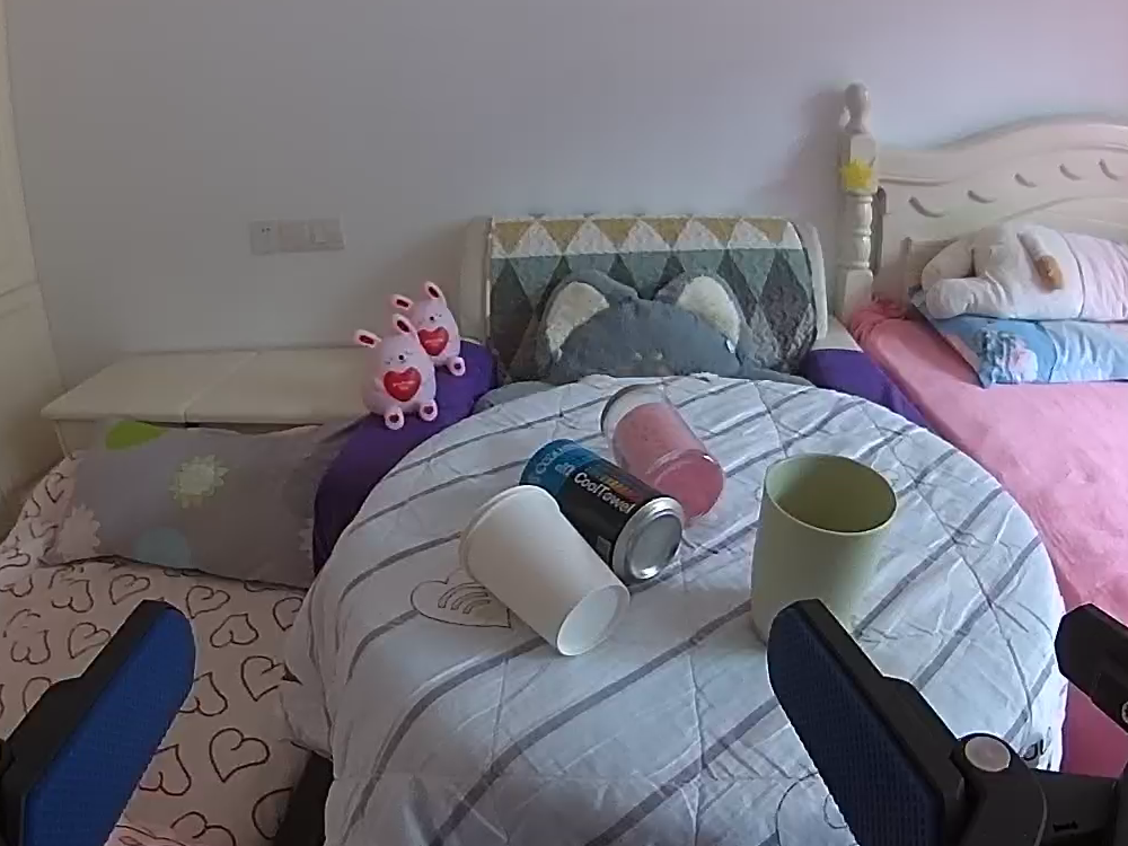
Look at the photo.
**Question:** Between the white paper cup near (520, 546) and the green cup near (808, 566), which would min() with key set to pixel x return, the white paper cup near (520, 546) or the green cup near (808, 566)?
**Answer:** the white paper cup

**Question:** Suppose a calibration error shifted a marker from the green cup near (808, 566) to the white paper cup near (520, 546). In which direction is the shift, left or right?
**Answer:** left

